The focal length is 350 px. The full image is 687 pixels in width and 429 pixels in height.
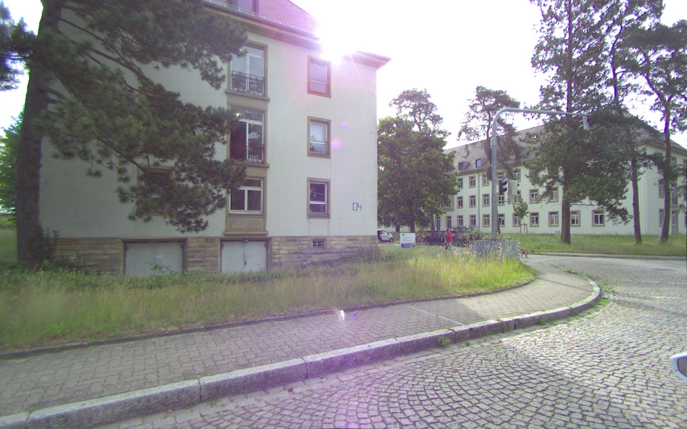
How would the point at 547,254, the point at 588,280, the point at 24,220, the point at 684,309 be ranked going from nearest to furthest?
1. the point at 684,309
2. the point at 588,280
3. the point at 24,220
4. the point at 547,254

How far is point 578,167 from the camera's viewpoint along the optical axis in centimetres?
2540

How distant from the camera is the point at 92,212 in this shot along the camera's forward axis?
597 inches

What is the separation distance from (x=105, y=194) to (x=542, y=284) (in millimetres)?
17018

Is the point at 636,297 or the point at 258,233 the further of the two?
the point at 258,233

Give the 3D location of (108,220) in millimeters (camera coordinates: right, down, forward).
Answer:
(-10434, 142, 15440)

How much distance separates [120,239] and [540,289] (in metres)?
16.5

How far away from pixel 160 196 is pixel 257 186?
912 cm

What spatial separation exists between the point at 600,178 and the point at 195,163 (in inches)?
937

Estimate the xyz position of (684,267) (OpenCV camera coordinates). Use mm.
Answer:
(12749, 1825, 13279)

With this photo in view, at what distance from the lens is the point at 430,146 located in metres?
35.9

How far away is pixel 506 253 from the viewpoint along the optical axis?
12223 millimetres

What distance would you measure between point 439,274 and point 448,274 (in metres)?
0.43

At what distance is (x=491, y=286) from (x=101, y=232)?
15745 millimetres

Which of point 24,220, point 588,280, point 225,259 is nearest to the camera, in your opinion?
point 588,280

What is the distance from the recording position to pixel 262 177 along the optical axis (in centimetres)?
1895

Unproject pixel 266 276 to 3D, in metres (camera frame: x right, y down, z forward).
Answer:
(-2.12, 1.53, 9.35)

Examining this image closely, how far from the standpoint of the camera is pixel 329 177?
68.9 ft

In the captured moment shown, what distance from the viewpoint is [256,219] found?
1872 centimetres

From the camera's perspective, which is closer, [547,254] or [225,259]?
[225,259]

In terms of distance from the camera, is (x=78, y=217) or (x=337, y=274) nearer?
(x=337, y=274)

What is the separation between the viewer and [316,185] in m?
24.1

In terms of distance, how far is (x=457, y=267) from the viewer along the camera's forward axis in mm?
8915
